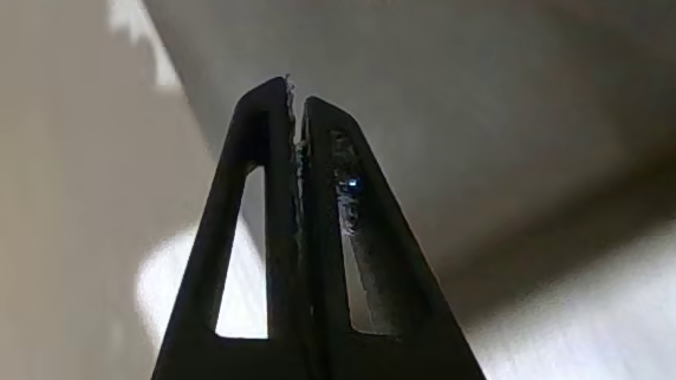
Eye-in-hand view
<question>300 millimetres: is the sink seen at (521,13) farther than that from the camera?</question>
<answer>Yes</answer>
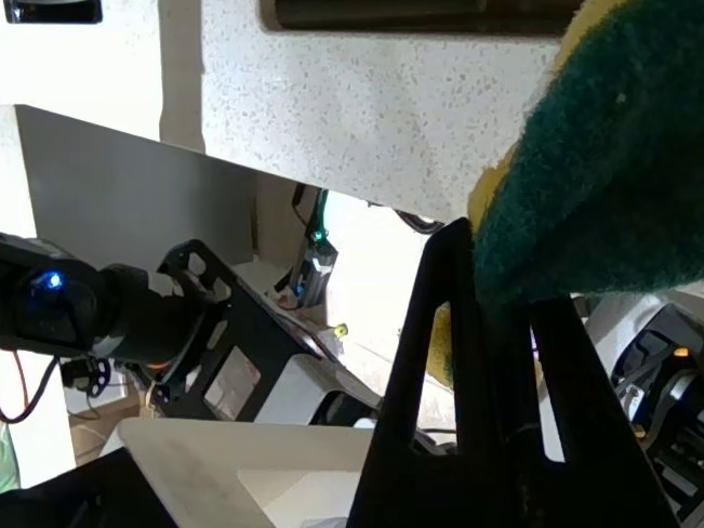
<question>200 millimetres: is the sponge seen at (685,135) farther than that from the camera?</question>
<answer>No</answer>
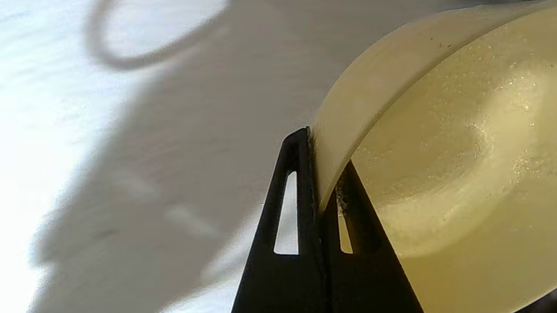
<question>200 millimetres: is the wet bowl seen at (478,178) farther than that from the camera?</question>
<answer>No</answer>
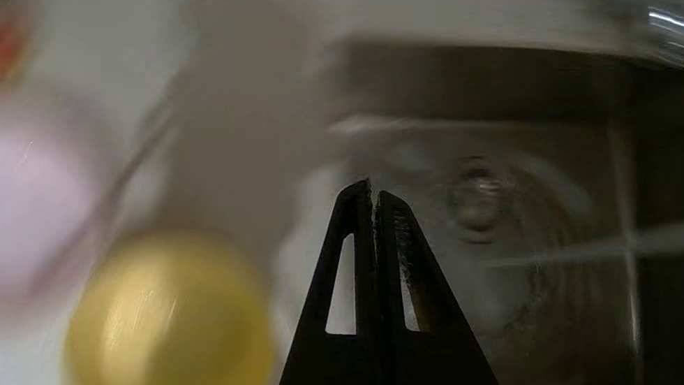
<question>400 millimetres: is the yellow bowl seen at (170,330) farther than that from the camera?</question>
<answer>No</answer>
